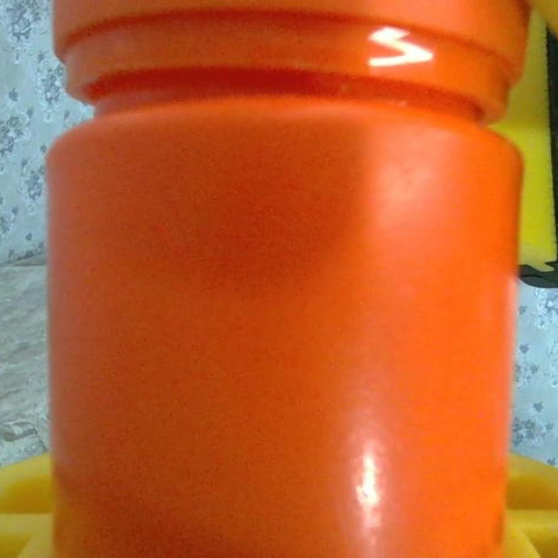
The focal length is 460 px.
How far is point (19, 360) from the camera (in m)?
0.457
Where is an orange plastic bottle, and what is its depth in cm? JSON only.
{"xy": [284, 197], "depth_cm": 4.2}
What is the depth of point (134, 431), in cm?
4.7
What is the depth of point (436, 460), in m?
0.047
